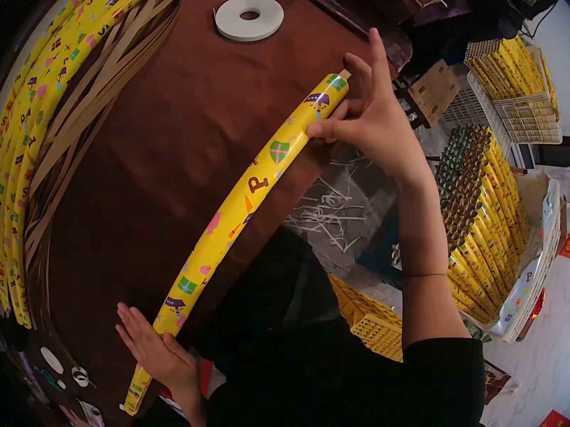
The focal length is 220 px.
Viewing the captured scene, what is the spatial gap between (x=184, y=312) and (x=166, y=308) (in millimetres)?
22

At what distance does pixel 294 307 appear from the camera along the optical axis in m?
0.361

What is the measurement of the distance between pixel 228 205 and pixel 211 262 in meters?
0.060

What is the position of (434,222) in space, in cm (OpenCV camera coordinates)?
(17.4, 1.0, 21.3)

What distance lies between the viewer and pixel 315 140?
22.2cm

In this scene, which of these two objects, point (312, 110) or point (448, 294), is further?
point (448, 294)

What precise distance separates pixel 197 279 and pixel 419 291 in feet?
0.963

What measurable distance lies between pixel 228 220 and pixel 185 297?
99mm

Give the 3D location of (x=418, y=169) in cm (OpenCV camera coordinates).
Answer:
(12.3, -4.2, 17.4)

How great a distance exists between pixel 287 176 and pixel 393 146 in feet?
0.360

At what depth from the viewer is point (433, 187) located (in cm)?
19.3

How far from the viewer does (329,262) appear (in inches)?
44.13

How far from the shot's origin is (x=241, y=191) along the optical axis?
0.649 ft

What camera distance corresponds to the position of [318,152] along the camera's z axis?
8.94 inches

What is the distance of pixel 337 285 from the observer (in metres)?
1.029

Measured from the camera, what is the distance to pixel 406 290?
287 millimetres

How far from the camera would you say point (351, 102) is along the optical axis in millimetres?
212

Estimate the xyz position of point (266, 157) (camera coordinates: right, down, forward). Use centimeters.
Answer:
(-1.7, -5.1, 19.8)

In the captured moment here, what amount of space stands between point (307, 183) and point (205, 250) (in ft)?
0.419
